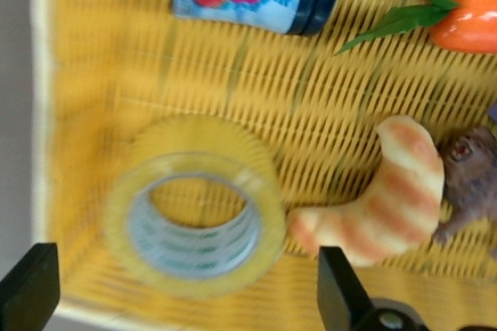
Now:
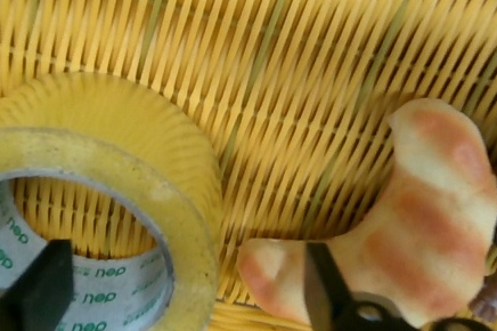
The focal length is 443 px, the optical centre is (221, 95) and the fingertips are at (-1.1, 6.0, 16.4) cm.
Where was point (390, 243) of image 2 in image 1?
[381, 202]
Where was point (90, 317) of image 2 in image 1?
[204, 261]
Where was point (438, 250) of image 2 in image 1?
[409, 204]
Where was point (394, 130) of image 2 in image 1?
[380, 135]
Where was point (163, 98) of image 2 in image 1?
[240, 125]
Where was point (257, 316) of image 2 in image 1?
[299, 260]
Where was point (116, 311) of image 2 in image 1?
[220, 255]
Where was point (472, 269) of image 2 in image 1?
[430, 214]
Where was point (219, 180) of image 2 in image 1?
[274, 172]
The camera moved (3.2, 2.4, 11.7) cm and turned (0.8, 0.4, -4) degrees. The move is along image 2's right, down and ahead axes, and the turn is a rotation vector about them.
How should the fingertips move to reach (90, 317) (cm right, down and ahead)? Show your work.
Same point in image 1: (204, 261)
Lens distortion: small
With the camera's turn undone = (204, 261) rotated by (-0.8, -0.4, 4) degrees = (189, 266)
Parallax in x = 189 - 90 = 99 px
Pixels from centre = 189 - 221 = -32 px
Depth = (focal length × move right - pixels from centre × move ahead) / parallax = (443 × 3.2 - (-32) × 11.7) / 99 = (1417.6 - (-374.4)) / 99 = 1792 / 99 = 18.1 cm
Right of the camera = (x - centre x) × depth / focal length = (90 - 221) × 18.1 / 443 = -5.4 cm
Down from the camera = (y - centre y) × depth / focal length = (317 - 95) × 18.1 / 443 = 9.1 cm
From the fingertips = (right, down, depth) - fingertips = (-5.4, 9.1, 18.1) - (-1.1, 6.0, 16.4) = (-4.3, 3.1, 1.7) cm
Would the fingertips close on that exact spot? no
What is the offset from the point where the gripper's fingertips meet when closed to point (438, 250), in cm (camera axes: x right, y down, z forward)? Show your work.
Same point in image 1: (409, 204)
Lens distortion: small
With the camera's turn undone = (409, 204) rotated by (-0.8, -0.4, 4) degrees = (398, 223)
Parallax in x = 398 - 438 = -40 px
Pixels from centre = 398 - 221 = 177 px
Depth = (focal length × move right - pixels from centre × move ahead) / parallax = (443 × 3.2 - 177 × 11.7) / (-40) = (1417.6 - 2070.9) / (-40) = -653.3 / (-40) = 16.3 cm
Right of the camera = (x - centre x) × depth / focal length = (438 - 221) × 16.3 / 443 = 8.0 cm
Down from the camera = (y - centre y) × depth / focal length = (250 - 95) × 16.3 / 443 = 5.7 cm
From the fingertips = (right, down, depth) - fingertips = (8.0, 5.7, 16.3) - (-1.1, 6.0, 16.4) = (9.1, -0.3, -0.1) cm
Would the fingertips close on that exact spot? no
